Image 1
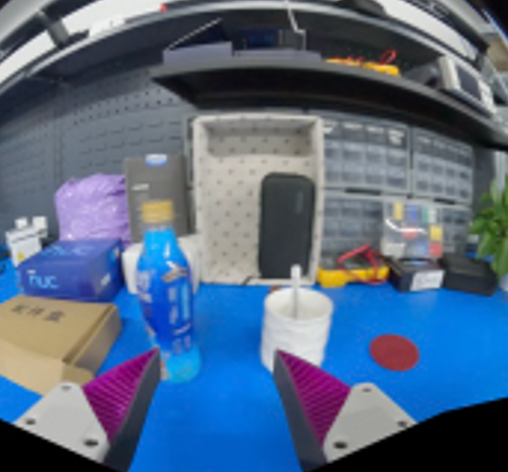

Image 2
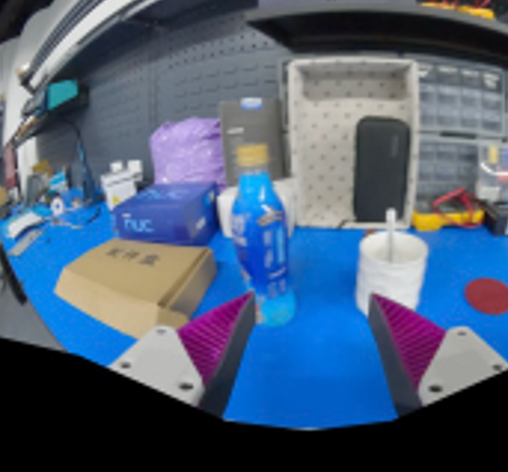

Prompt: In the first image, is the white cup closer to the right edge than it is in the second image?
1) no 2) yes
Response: 1)

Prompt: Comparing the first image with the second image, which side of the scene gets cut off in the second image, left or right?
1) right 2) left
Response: 1)

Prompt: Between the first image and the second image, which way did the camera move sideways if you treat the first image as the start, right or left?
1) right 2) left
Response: 2)

